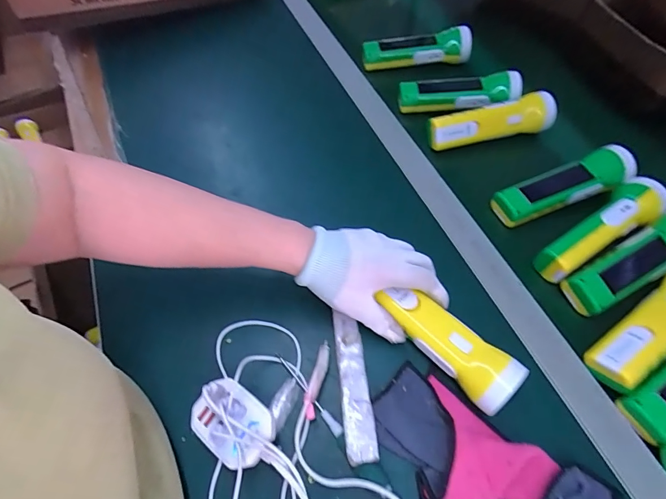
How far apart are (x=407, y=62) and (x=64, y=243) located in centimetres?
56.5

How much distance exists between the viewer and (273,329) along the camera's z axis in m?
0.395

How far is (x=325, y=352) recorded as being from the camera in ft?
1.211

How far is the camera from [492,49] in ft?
2.828

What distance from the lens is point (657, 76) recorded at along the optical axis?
557 mm

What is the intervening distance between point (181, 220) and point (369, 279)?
0.561ft

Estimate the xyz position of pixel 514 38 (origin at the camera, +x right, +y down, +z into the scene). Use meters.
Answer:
(0.397, -0.462, 0.827)

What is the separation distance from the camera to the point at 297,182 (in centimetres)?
70.5

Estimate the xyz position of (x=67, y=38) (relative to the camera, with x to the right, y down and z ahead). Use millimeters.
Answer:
(-446, -354, 634)

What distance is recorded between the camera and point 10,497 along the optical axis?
0.173 meters

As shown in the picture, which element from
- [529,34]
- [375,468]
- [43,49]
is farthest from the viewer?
[43,49]

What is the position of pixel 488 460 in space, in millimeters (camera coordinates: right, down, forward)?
(128, 174, 311)

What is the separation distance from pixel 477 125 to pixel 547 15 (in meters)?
0.448

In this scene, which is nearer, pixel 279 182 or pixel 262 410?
pixel 262 410

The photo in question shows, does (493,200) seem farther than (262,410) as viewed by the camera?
Yes

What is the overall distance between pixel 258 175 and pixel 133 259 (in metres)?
0.424

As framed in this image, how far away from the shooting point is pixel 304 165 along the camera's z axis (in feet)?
2.256

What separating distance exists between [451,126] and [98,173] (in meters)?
0.419

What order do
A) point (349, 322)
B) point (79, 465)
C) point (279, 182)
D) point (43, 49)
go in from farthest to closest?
point (43, 49) → point (279, 182) → point (349, 322) → point (79, 465)

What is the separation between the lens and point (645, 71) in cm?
57.7

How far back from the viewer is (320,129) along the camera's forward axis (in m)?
0.672

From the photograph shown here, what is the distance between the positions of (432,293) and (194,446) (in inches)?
10.28

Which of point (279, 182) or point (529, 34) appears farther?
point (529, 34)
